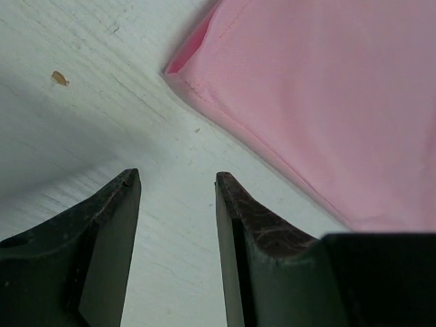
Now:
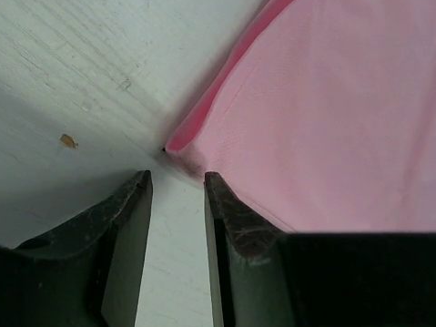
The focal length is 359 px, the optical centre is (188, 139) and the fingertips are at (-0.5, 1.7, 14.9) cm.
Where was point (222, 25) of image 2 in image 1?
out of view
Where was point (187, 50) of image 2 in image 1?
out of view
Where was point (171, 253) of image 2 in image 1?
[165, 202]
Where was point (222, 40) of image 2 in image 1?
out of view
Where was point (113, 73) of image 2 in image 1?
[101, 16]
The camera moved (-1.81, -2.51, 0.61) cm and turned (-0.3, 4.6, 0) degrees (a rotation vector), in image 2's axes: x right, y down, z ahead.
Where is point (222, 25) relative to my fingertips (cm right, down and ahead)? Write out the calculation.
Match in image 1: out of view, so can't triangulate
Depth: about 15.3 cm
Right of the camera = (x - centre x) * depth / focal length = (222 - 188) * 15.3 / 359 = 1.4 cm
Down from the camera = (y - centre y) * depth / focal length = (25 - 139) * 15.3 / 359 = -4.9 cm
Offset = (right, down, depth) - fingertips = (1.4, -4.9, 15.3) - (-0.5, 1.7, 14.9) = (1.9, -6.6, 0.4) cm
If I closed now, would that point be between the fingertips? no
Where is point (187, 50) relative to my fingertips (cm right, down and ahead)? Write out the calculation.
Match in image 1: out of view, so can't triangulate
Depth: about 14.6 cm
Right of the camera = (x - centre x) * depth / focal length = (187 - 188) * 14.6 / 359 = 0.0 cm
Down from the camera = (y - centre y) * depth / focal length = (50 - 139) * 14.6 / 359 = -3.6 cm
Offset = (right, down, depth) - fingertips = (0.0, -3.6, 14.6) - (-0.5, 1.7, 14.9) = (0.5, -5.3, -0.3) cm
If I closed now, would that point be between the fingertips? no
